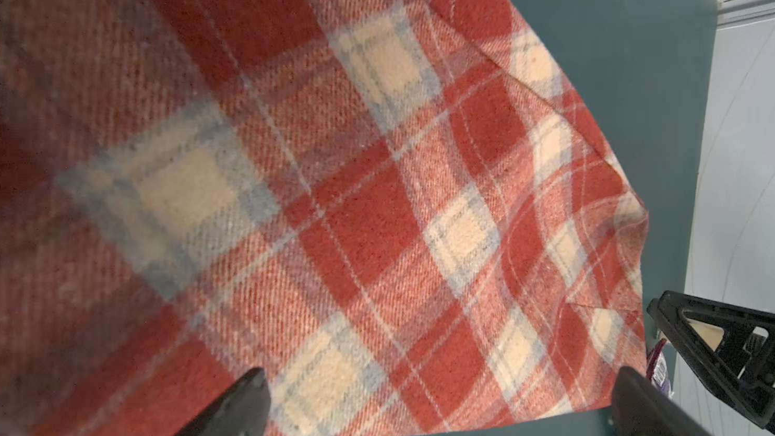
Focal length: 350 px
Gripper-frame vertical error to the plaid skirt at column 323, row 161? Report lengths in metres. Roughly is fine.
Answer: 0.03 m up
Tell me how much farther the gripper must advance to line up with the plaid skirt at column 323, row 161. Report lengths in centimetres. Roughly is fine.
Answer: 8 cm
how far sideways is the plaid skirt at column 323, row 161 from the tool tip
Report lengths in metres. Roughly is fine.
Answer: 0.05 m left
